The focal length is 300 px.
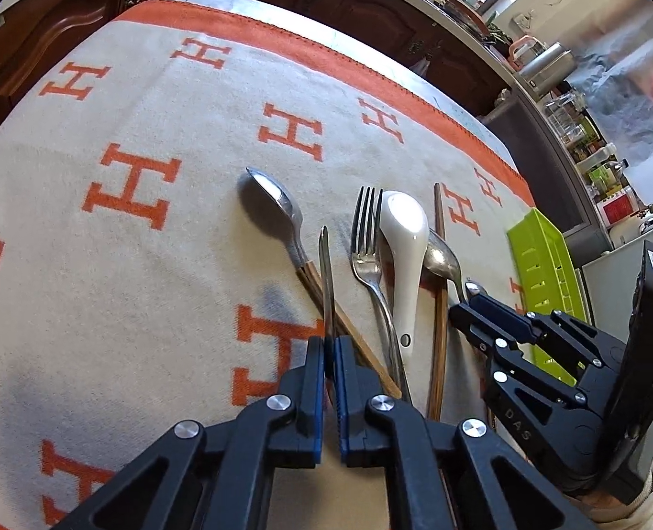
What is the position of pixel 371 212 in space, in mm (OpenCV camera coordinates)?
(27, -32, 174)

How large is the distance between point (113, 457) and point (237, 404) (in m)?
0.062

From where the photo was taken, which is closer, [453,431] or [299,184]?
[453,431]

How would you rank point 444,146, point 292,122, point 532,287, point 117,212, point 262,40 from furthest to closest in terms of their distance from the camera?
point 444,146 → point 532,287 → point 262,40 → point 292,122 → point 117,212

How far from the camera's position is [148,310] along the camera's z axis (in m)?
0.107

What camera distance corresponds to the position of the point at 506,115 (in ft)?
2.691

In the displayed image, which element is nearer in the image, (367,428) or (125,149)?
(367,428)

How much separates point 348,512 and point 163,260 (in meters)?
0.152

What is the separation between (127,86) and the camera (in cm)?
13.8

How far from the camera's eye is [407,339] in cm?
16.1

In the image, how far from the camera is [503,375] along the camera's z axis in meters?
0.128

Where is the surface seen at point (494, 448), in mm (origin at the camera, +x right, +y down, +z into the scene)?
(42, 45, 54)

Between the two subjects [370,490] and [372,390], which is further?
[370,490]

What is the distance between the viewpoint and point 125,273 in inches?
4.21

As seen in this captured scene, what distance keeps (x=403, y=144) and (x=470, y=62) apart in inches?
34.74

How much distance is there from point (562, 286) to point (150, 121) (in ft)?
1.557

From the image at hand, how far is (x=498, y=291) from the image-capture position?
24.4 cm

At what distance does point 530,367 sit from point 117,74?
331 millimetres

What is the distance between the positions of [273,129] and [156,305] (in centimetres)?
13.5

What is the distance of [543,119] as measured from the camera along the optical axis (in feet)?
2.181

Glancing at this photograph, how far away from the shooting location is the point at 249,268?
0.137m

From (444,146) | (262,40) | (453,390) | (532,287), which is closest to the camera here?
(453,390)

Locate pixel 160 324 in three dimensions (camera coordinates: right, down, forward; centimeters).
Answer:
(-7.0, 2.5, 10.8)
